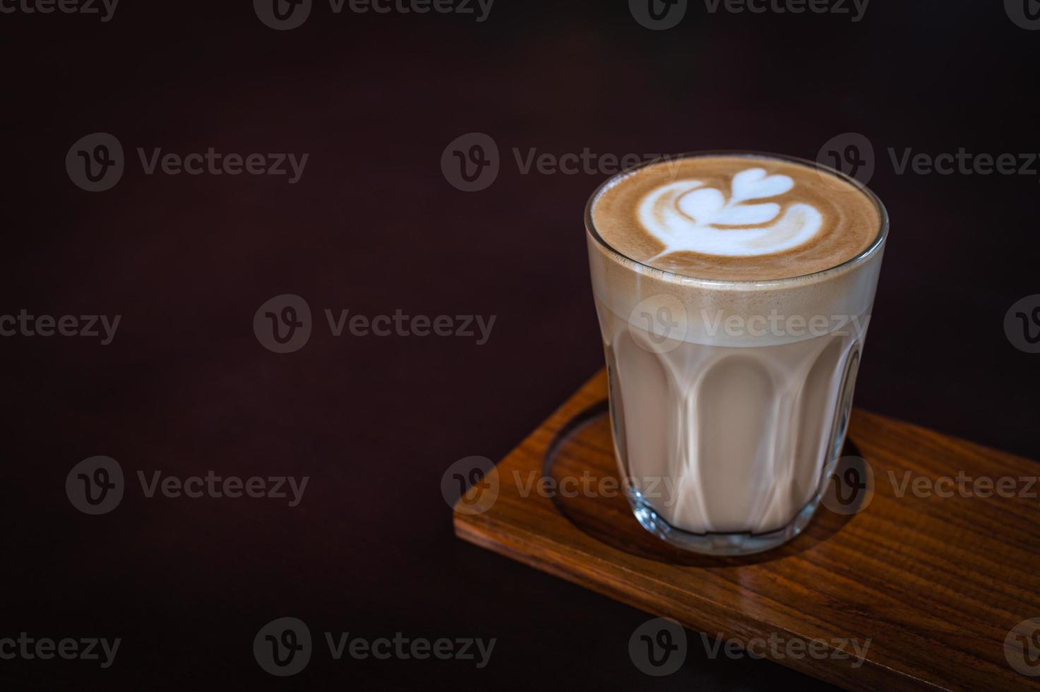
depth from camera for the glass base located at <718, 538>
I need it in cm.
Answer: approximately 50.7 cm
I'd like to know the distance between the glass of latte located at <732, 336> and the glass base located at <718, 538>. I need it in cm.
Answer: approximately 7.8 cm
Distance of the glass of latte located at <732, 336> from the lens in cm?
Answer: approximately 45.8 cm
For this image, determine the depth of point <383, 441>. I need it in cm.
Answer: approximately 55.9 cm
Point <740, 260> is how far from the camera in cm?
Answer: approximately 46.3 cm
